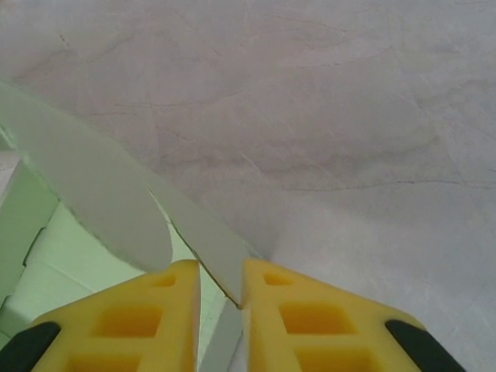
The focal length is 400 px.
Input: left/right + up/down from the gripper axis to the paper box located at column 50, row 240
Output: left: 10.5 cm / down: 10.1 cm
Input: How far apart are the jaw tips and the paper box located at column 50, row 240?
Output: 19.3 cm
